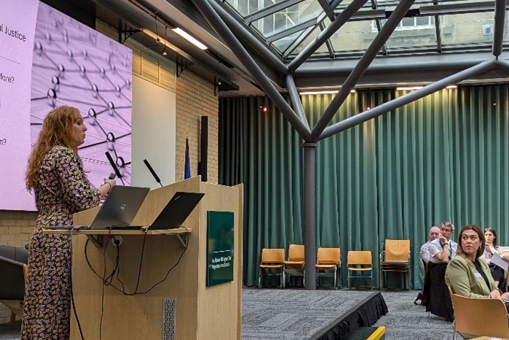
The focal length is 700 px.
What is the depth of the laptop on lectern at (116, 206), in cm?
313.5
